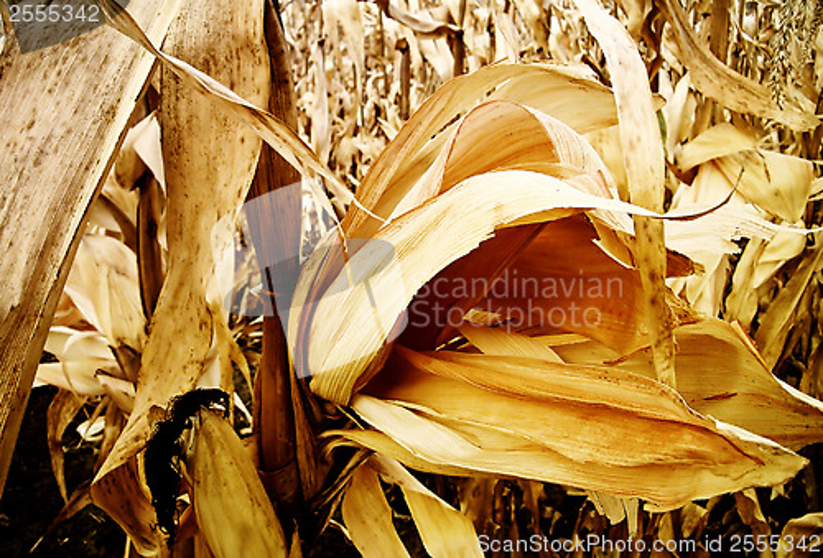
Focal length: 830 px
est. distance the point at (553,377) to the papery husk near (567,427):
2.4 centimetres
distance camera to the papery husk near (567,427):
38.9 centimetres
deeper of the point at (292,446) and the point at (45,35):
the point at (292,446)
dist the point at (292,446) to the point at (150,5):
23.6 centimetres
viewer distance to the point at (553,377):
39.6 centimetres
